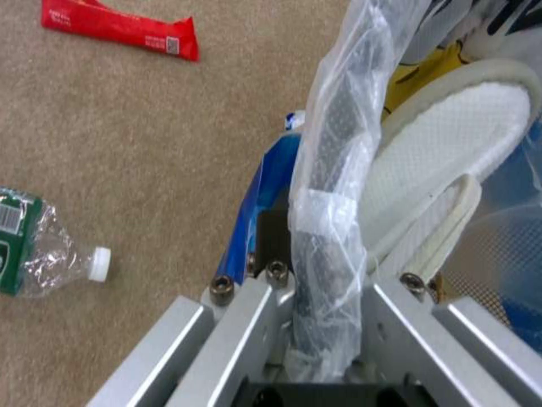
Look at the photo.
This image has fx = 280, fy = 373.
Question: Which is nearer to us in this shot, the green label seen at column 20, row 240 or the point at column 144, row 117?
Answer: The green label seen at column 20, row 240.

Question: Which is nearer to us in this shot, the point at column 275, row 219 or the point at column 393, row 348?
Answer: The point at column 393, row 348.

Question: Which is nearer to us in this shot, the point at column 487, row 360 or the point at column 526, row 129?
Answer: The point at column 487, row 360.

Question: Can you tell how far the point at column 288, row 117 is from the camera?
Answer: About 42.7 centimetres.

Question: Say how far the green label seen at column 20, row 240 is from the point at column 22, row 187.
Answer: About 8.5 centimetres.

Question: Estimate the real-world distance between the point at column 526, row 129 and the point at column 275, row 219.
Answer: About 15.0 centimetres.

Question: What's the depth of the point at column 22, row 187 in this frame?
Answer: About 35.3 centimetres.

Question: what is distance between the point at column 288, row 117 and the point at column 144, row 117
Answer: About 22.1 centimetres.

